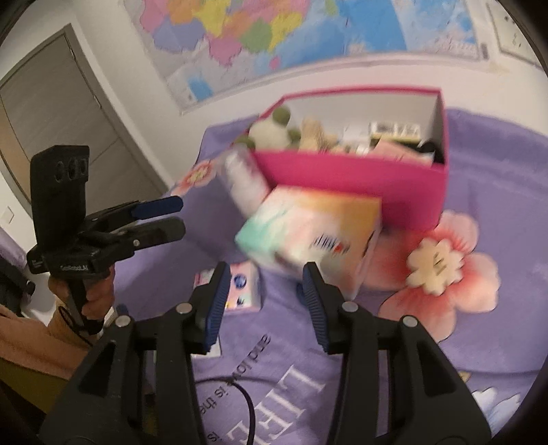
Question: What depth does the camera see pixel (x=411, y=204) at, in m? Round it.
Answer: 0.16 m

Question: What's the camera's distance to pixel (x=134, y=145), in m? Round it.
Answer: 1.15 m

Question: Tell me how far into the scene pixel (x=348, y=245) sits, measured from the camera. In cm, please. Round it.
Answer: 15 cm

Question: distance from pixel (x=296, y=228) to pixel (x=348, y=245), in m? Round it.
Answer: 0.05 m

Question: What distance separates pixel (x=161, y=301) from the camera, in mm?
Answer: 275 mm

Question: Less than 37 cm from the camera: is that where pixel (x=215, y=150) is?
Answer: no

